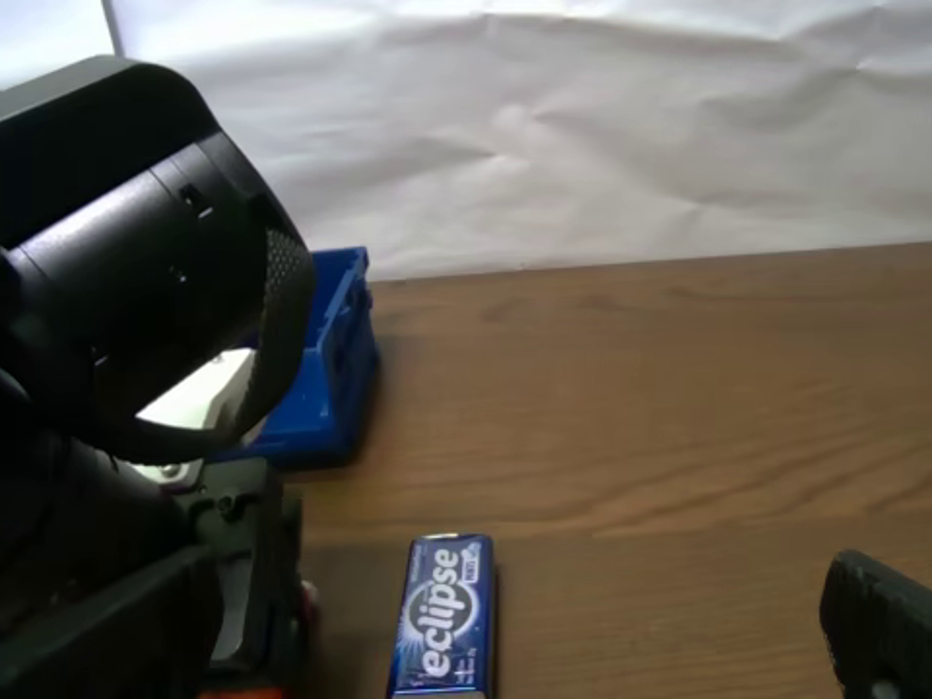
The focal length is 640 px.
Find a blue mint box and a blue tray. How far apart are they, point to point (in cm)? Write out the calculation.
Blue mint box: at (445, 630), depth ≈ 25.4 cm
Blue tray: at (311, 430), depth ≈ 35.5 cm
Gap in the image plane ≈ 11.1 cm
Depth gap = 35.5 - 25.4 = 10.1 cm
Distance = √(gap in the image plane² + depth gap²) = √(11.1² + 10.1²) = 15.0 cm
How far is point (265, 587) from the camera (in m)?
0.19
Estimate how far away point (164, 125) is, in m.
0.13
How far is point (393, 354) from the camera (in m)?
0.50
